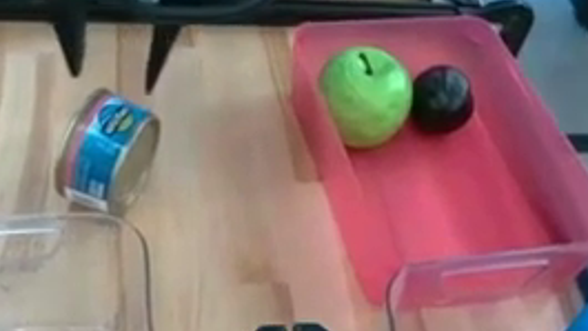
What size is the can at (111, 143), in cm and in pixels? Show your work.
Real size ≈ 8.1 cm
Edge pixels: (84, 206), (130, 100)
Size in the image = √((130 − 84)² + (206 − 100)²) = 116 px
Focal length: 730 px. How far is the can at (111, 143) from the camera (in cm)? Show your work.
Distance from the camera = focal length × real size / size in the image = 730 × 8.1 / 116 = 51.0 cm
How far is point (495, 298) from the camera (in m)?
0.533
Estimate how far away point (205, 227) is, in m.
0.557
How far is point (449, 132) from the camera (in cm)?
62.9
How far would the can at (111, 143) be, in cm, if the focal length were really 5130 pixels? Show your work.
Distance from the camera = focal length × real size / size in the image = 5130 × 8.1 / 116 = 358.2 cm
